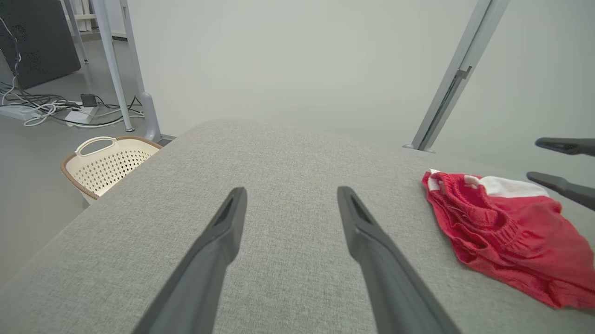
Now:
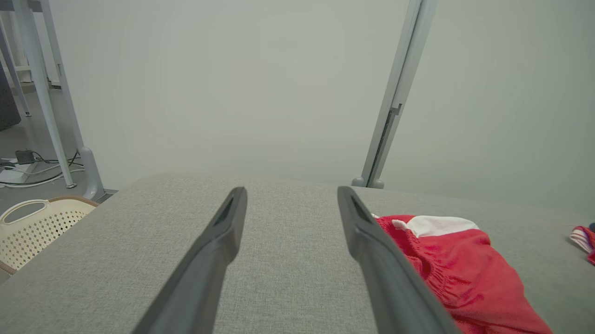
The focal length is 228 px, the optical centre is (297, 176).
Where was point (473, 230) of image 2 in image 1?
[543, 197]
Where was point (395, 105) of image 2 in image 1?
[463, 68]
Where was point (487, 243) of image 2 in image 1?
[557, 211]
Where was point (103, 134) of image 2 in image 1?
[162, 81]
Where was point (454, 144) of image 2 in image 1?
[522, 117]
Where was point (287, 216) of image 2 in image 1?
[348, 165]
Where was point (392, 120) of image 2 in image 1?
[458, 84]
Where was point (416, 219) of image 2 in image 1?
[487, 179]
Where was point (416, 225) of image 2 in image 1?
[486, 184]
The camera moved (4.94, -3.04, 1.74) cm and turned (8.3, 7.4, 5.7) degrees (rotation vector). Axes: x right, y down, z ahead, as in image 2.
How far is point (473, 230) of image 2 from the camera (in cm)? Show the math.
Match in image 1: (543, 197)
Lens distortion: too large to triangulate
Depth: about 28.7 cm
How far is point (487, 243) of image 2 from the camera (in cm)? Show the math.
Match in image 1: (557, 211)
Lens distortion: too large to triangulate
Depth: about 27.6 cm
